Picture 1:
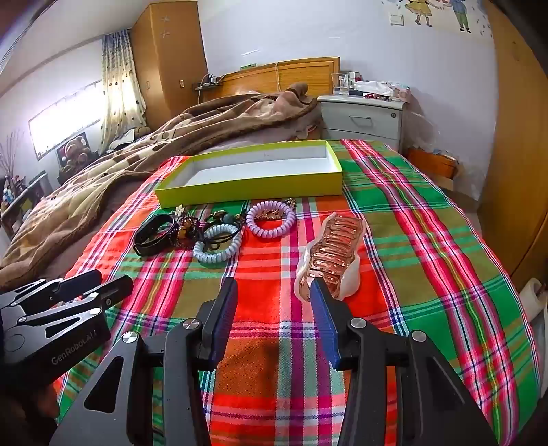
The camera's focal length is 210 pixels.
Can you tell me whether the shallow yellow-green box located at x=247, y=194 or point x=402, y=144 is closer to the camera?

the shallow yellow-green box located at x=247, y=194

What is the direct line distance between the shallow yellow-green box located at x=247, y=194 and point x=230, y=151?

159 mm

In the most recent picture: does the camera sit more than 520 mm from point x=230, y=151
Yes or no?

no

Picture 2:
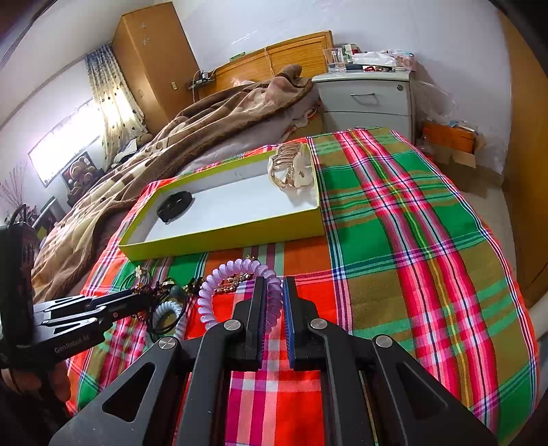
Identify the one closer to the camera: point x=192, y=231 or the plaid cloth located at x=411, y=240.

the plaid cloth located at x=411, y=240

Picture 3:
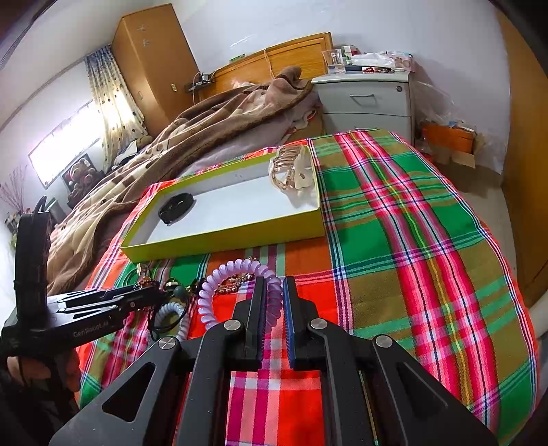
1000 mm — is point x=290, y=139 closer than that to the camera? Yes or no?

yes

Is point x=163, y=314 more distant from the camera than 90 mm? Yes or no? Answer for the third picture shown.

yes

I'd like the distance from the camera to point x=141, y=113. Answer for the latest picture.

1859 mm

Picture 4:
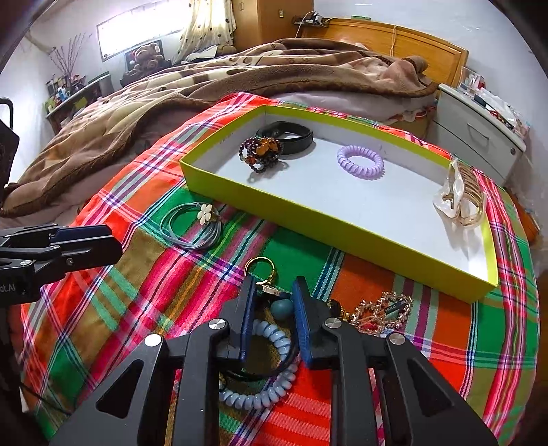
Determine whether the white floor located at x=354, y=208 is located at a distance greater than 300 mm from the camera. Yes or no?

no

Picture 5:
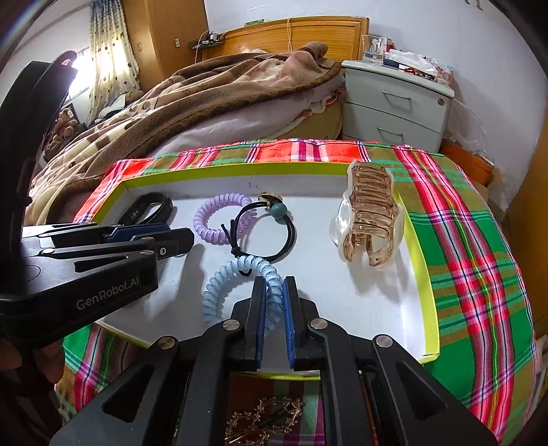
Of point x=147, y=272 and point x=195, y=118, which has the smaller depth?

point x=147, y=272

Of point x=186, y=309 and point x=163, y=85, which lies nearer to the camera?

point x=186, y=309

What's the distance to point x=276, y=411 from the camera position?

83 mm

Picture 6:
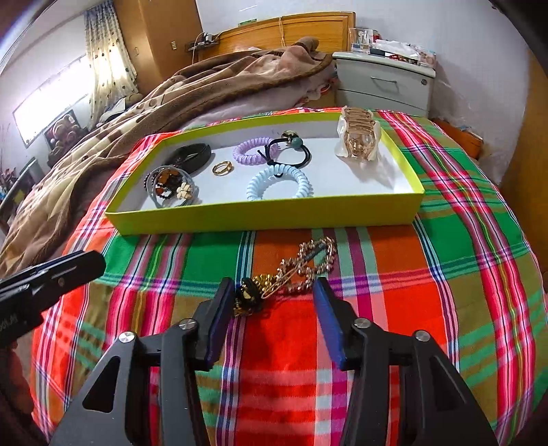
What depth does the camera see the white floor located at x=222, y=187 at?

195 mm

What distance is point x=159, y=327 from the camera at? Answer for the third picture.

164 mm

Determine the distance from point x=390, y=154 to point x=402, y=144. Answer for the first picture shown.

654 mm

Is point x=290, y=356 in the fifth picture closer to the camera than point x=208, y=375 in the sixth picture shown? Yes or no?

yes

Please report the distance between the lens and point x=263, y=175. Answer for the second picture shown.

308 mm

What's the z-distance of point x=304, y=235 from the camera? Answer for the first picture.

217 mm

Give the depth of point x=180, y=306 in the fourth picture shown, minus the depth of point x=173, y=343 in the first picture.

58 mm

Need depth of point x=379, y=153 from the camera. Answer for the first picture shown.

377 mm

